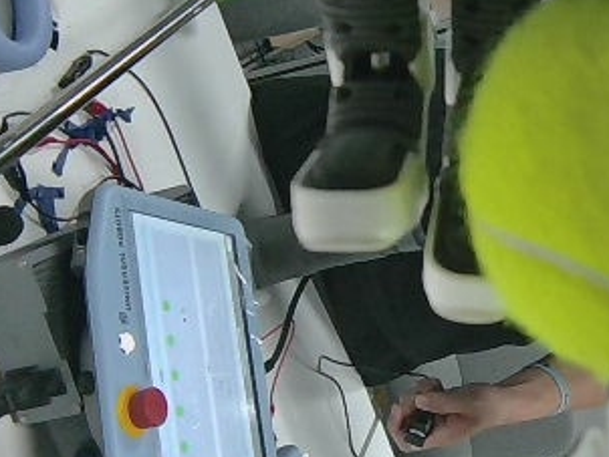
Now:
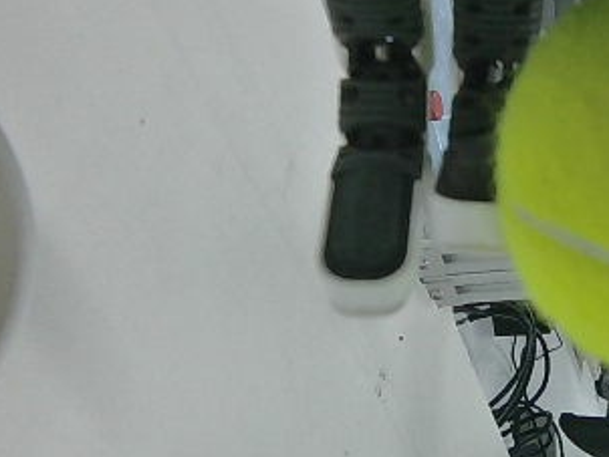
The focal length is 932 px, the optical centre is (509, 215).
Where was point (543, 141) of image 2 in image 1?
moved
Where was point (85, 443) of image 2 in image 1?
out of view
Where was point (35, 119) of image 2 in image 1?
out of view
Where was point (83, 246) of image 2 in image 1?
out of view
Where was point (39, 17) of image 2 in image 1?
out of view
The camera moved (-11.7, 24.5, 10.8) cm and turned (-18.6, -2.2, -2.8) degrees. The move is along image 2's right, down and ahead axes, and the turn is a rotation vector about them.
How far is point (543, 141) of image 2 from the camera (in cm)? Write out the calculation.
In image 1: it moved, so can't triangulate
Estimated depth ~ 11.3 cm
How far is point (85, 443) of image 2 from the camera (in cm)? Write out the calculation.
In image 1: out of view, so can't triangulate
Estimated depth ~ 37.3 cm
